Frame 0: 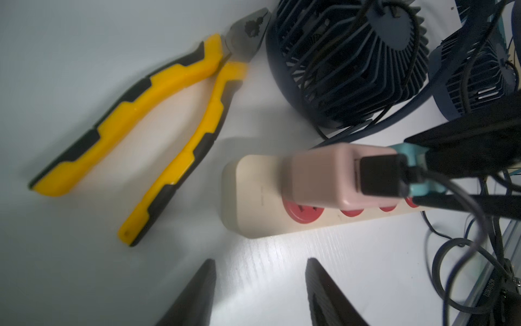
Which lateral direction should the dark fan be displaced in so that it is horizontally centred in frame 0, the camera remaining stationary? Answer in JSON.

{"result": "left"}

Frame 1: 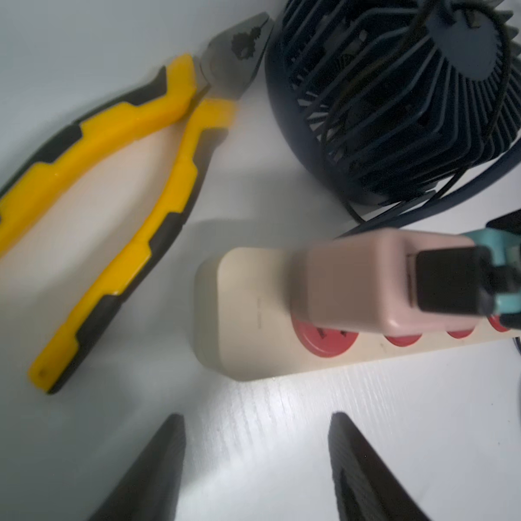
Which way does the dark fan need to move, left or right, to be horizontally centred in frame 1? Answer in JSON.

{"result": "left"}

